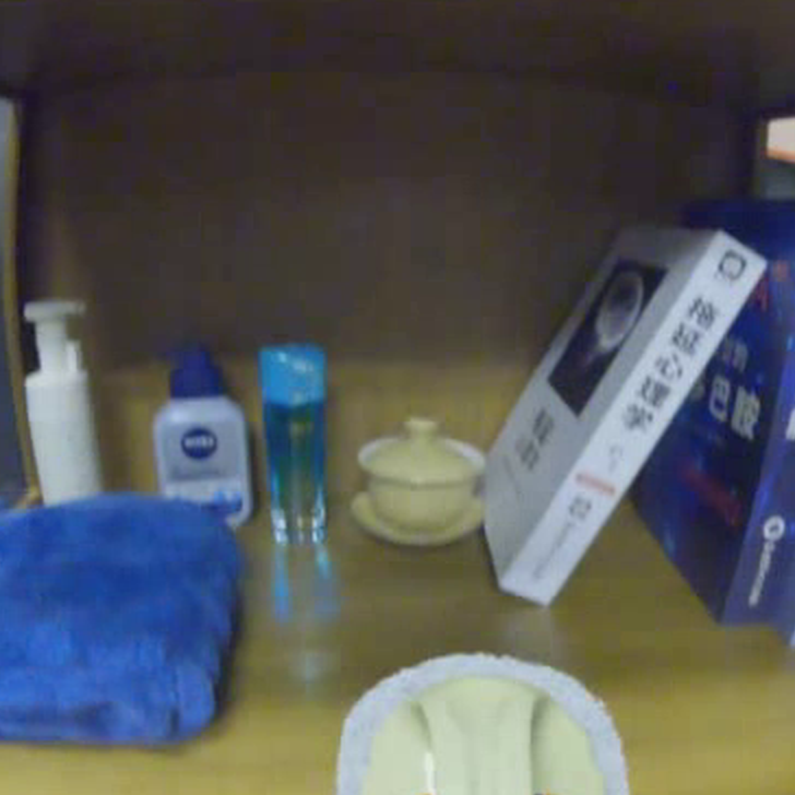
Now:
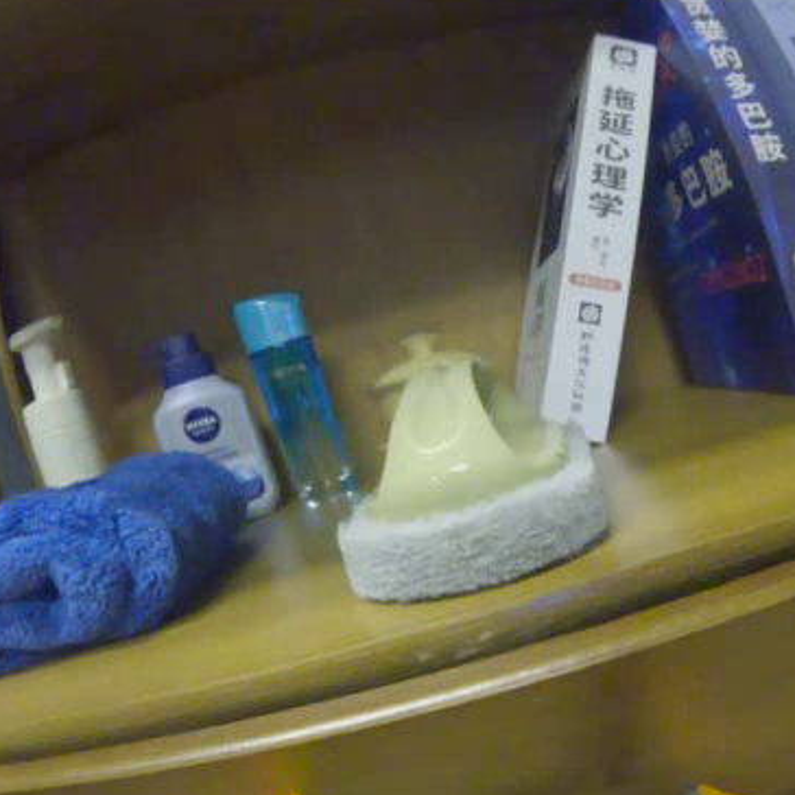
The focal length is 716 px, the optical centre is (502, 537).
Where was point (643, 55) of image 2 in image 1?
[750, 270]
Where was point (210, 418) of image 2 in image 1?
[208, 438]
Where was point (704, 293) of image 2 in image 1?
[678, 476]
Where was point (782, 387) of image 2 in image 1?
[703, 593]
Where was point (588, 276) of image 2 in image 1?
[591, 477]
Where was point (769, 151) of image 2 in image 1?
out of view
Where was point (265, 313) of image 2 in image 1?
[288, 369]
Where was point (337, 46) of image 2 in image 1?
[460, 63]
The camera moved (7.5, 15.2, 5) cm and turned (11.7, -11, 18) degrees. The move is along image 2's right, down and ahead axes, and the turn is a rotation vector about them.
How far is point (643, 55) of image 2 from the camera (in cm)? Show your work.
In image 1: (750, 270)
Lens distortion: too large to triangulate
Depth ~ 28.4 cm
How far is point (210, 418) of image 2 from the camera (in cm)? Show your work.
In image 1: (208, 438)
Lens distortion: too large to triangulate
Depth ~ 41.3 cm
